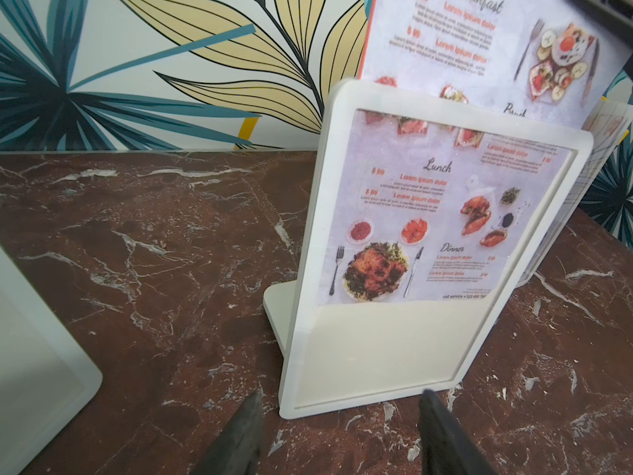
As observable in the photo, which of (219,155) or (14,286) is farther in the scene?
(219,155)

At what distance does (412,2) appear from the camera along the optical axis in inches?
4.69

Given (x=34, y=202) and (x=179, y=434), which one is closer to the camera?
(x=179, y=434)

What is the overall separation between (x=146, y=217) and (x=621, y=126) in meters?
0.494

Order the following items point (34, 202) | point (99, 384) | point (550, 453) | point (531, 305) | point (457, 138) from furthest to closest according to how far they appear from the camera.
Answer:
point (531, 305)
point (34, 202)
point (550, 453)
point (99, 384)
point (457, 138)

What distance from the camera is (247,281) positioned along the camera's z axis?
0.307m

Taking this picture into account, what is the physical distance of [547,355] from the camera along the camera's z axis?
12.88 inches

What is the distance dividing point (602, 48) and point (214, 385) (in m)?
0.311

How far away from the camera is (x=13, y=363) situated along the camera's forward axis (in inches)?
6.83

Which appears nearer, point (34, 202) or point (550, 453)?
point (550, 453)

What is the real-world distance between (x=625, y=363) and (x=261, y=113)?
0.574m

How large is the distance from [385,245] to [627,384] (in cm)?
38.5

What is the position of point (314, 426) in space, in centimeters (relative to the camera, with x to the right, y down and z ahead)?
(0.0, 13.5, 23.5)

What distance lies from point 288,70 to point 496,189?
1.201 ft

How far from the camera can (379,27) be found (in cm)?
12.1

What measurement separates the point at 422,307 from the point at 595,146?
9.94 inches

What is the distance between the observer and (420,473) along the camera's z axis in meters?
0.228

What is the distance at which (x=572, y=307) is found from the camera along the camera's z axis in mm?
391

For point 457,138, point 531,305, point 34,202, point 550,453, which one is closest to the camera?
point 457,138

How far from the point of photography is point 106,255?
0.294m

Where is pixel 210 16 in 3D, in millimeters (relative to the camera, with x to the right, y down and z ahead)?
(-123, -243, 361)

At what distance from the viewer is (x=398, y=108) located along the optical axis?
0.445 ft

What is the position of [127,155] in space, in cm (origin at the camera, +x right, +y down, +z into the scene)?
(-23.1, -9.5, 39.0)
